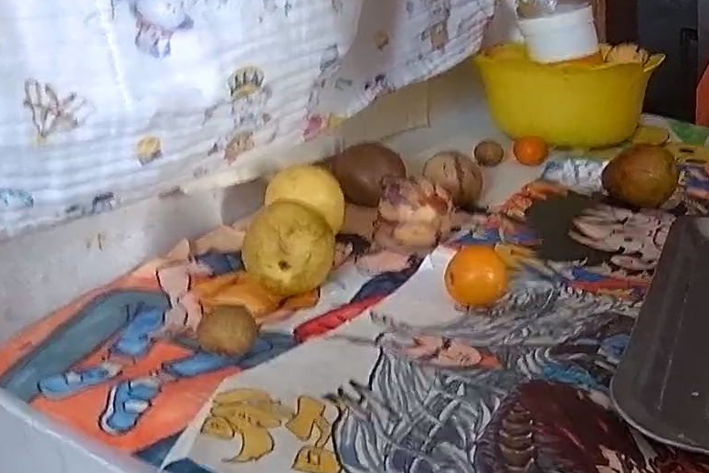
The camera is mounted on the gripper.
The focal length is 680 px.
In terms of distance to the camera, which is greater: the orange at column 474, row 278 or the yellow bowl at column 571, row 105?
I'd go with the yellow bowl.
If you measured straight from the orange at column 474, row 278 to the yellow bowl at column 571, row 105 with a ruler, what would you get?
Straight line: 0.367 m.
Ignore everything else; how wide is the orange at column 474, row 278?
Probably around 0.036 m.
